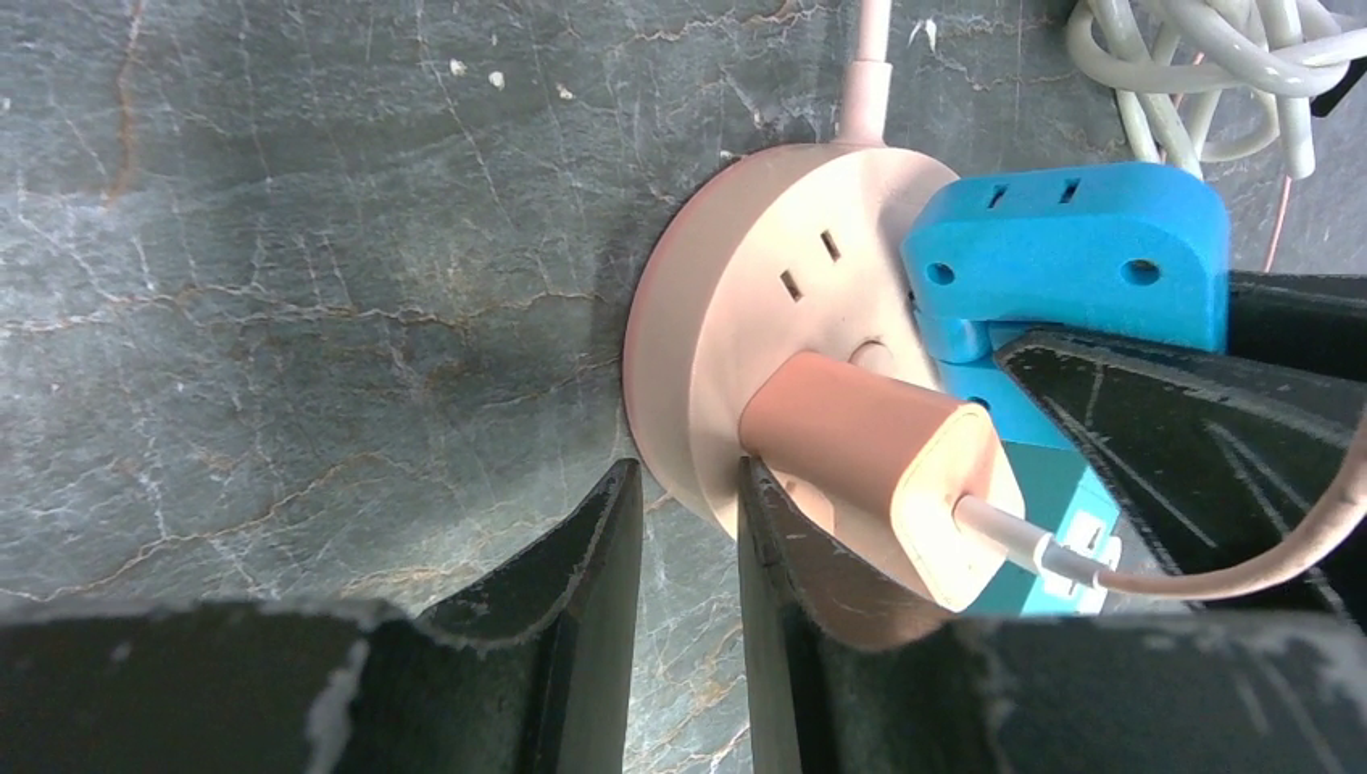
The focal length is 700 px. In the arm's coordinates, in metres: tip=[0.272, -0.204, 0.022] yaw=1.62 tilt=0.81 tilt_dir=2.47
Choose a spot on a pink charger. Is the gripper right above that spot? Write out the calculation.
Pink charger: at (871, 445)
Where the gripper would land: (685, 476)
Gap right in the picture ≈ 0.014 m
Gap up in the picture ≈ 0.016 m
Picture right, in the arm's axes = (cos(yaw), sin(yaw)) = (cos(1.62), sin(1.62)) = (-0.049, 0.999)
Picture up, in the arm's axes = (-sin(yaw), cos(yaw)) = (-0.999, -0.049)
Move = gap right × picture right + gap up × picture up = 0.014 × (-0.049, 0.999) + 0.016 × (-0.999, -0.049) = (-0.017, 0.013) m
New position = tip + move = (0.272, -0.204) + (-0.017, 0.013) = (0.255, -0.191) m
Length of the move = √((-0.017)² + 0.013²) = 0.021 m
Lined up (within 0.02 m)? 0.021 ≥ 0.02, so no
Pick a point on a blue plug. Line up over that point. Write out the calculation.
Blue plug: at (1064, 244)
Where the gripper would land: (685, 476)
Gap right in the picture ≈ 0.050 m
Gap up in the picture ≈ 0.050 m
Picture right, in the arm's axes = (cos(yaw), sin(yaw)) = (cos(1.62), sin(1.62)) = (-0.049, 0.999)
Picture up, in the arm's axes = (-sin(yaw), cos(yaw)) = (-0.999, -0.049)
Move = gap right × picture right + gap up × picture up = 0.050 × (-0.049, 0.999) + 0.050 × (-0.999, -0.049) = (-0.052, 0.048) m
New position = tip + move = (0.272, -0.204) + (-0.052, 0.048) = (0.220, -0.156) m
Length of the move = √((-0.052)² + 0.048²) = 0.071 m
Lined up before the move (within 0.02 m)? 0.071 ≥ 0.02, so no
